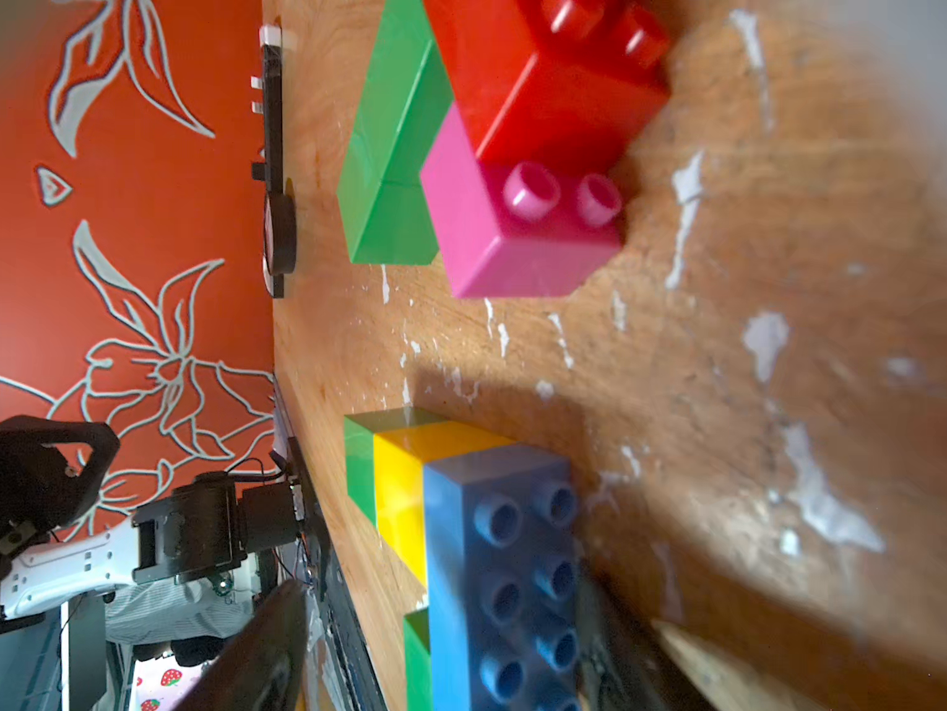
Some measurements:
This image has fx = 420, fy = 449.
If you want to line up with the green brick located at (363, 488), is it a left or a right move? Format: JSON
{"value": "left"}
Could you tell me the side and height adjustment to line the gripper up with the blue lego brick located at (499, 499)? I need it in cm. Format: JSON Use signs: + is right and up.
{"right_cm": 1.1, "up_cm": 2.9}
How far past the fingertips, in the pointing direction, is the yellow brick located at (392, 460)? I need it in cm. Format: JSON
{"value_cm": 3.3}
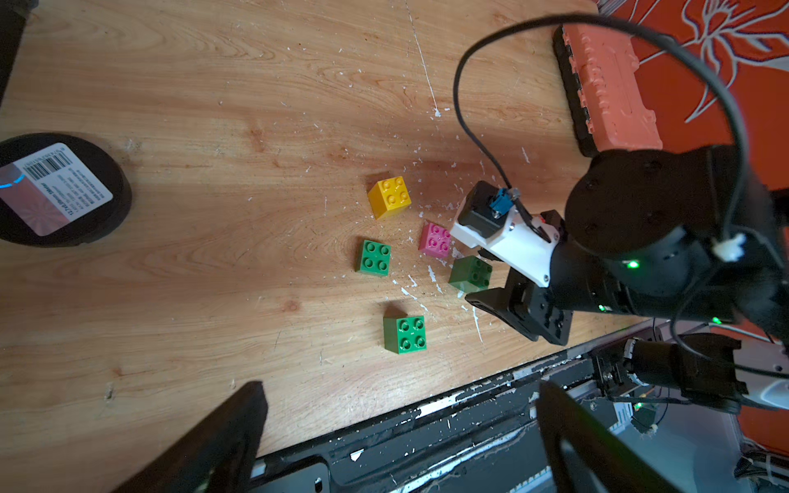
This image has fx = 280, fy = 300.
If you want to line up with the pink cube located at (434, 243), is it a left or a right move? Format: JSON
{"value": "right"}
How far past the fingertips, in the pointing direction, is the yellow cube located at (390, 201)? I need it in cm. Format: JSON
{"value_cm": 21.8}
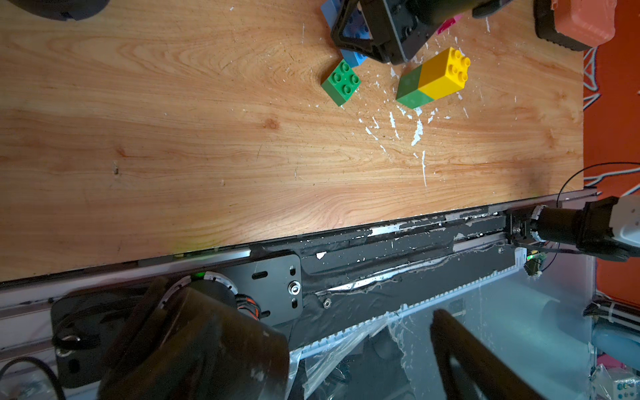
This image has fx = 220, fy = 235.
If you want to line up with the blue brick located at (352, 59), is it a left or a right move? Format: JSON
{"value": "right"}
How far past the fingertips, in the pointing direction, is the green brick located at (341, 85)? I need it in cm. Format: JSON
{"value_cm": 21.1}
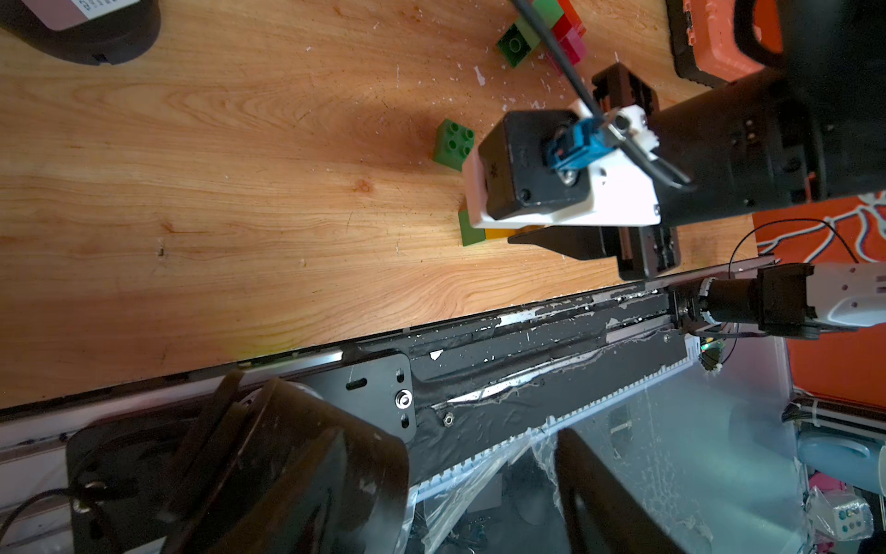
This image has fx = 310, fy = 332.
How far past the fingertips, in the pointing direction, is the green brick located at (453, 145)? I need it in cm. Format: JSON
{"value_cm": 23.3}
